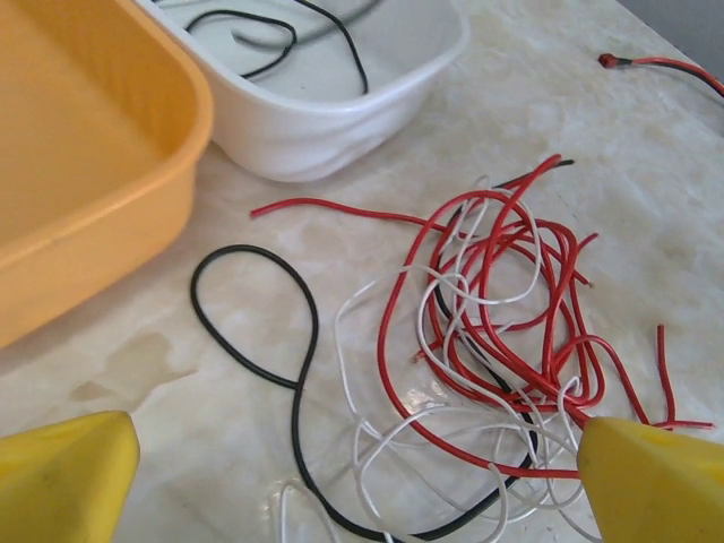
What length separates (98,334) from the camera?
18.0 cm

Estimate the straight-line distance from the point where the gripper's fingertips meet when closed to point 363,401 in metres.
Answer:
0.102

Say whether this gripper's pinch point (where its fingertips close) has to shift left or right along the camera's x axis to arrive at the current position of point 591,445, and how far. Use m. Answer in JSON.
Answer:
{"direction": "right", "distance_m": 0.048}

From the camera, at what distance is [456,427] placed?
0.652 feet

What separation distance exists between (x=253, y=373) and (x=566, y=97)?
33.3 cm

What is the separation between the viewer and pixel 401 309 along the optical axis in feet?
0.727

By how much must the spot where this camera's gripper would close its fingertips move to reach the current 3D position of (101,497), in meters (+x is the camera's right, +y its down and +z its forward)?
(-0.049, 0.008, -0.010)

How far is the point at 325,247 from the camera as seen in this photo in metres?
0.229

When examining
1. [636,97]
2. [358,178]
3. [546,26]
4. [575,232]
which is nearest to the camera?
[358,178]

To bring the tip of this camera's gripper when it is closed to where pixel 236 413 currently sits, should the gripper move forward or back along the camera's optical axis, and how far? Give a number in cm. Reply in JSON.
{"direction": "forward", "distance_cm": 8.5}

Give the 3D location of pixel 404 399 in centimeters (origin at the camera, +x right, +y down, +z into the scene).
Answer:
(2.2, 5.6, 19.9)

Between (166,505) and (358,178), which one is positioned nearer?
(166,505)

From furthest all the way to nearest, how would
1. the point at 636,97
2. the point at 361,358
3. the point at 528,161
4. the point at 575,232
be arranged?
the point at 636,97
the point at 528,161
the point at 575,232
the point at 361,358

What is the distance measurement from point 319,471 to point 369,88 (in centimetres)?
23.6

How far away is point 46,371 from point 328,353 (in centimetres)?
11.1

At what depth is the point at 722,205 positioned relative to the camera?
0.340 metres

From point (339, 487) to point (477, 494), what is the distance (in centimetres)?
6.0

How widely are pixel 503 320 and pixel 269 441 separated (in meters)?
0.133

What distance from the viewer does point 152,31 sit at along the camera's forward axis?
0.179 meters

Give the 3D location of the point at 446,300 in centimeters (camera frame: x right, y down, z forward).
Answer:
(4.8, 1.3, 23.1)

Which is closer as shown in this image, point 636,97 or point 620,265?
point 620,265

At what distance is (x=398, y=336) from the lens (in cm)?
21.4

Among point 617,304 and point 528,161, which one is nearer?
point 617,304

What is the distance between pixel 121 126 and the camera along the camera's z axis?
226mm

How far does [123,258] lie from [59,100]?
119mm

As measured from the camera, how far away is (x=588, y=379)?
0.746ft

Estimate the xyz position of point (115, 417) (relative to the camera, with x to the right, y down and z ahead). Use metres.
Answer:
(-0.048, 0.029, 0.088)
